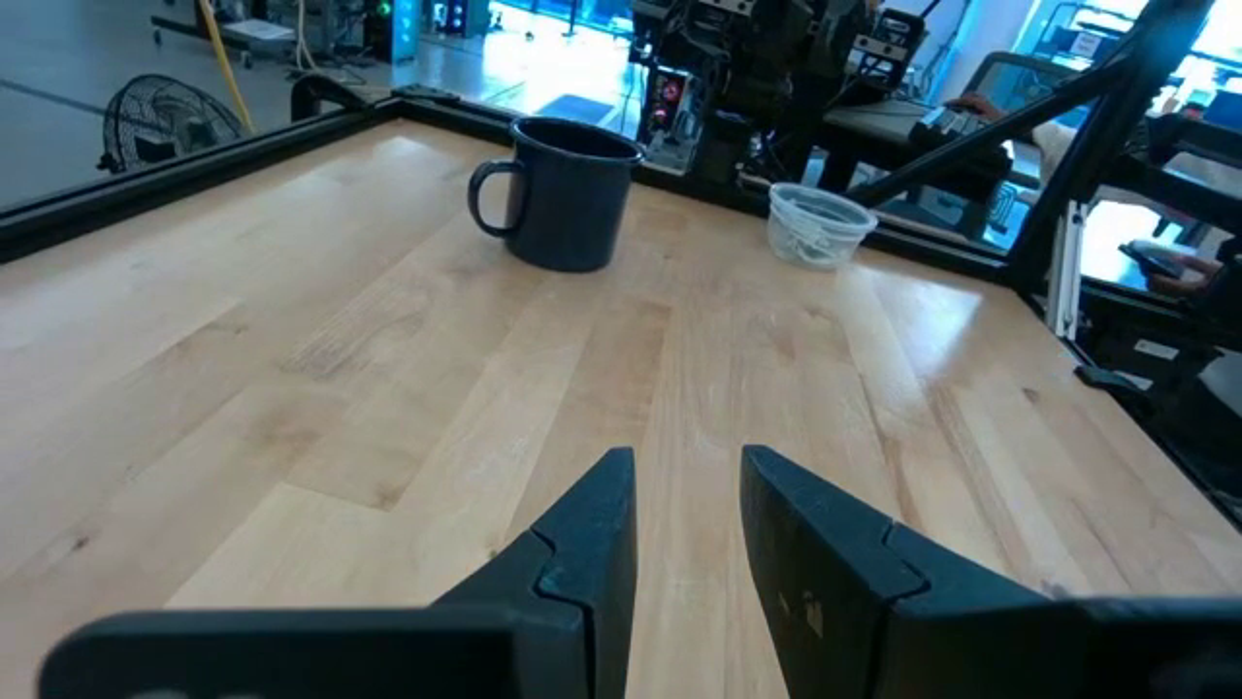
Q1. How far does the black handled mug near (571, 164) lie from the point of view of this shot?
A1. 43.1cm

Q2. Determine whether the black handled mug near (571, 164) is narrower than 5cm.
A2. no

